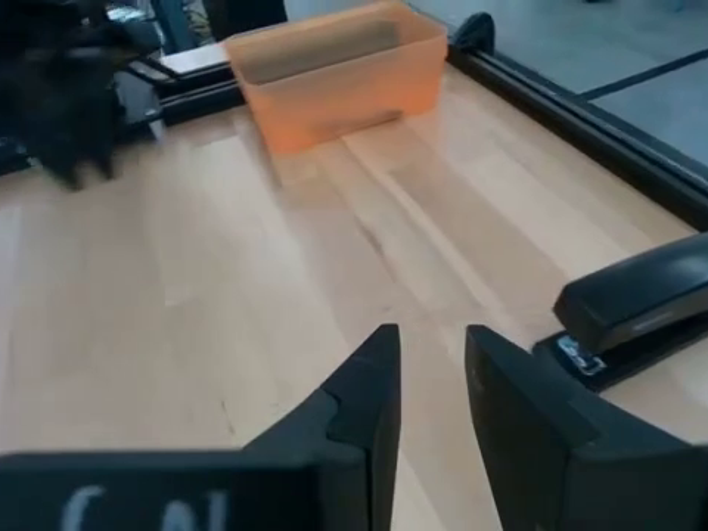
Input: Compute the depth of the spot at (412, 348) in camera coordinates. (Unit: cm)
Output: 27.0 cm
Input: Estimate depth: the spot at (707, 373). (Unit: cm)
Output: 23.1 cm
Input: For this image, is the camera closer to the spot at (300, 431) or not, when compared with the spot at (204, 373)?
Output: Yes
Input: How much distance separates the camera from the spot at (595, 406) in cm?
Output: 6.5 cm
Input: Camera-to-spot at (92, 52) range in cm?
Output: 32.3 cm
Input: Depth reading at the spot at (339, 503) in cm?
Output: 4.5 cm
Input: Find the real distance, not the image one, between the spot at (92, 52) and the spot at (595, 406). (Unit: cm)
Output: 36.5 cm
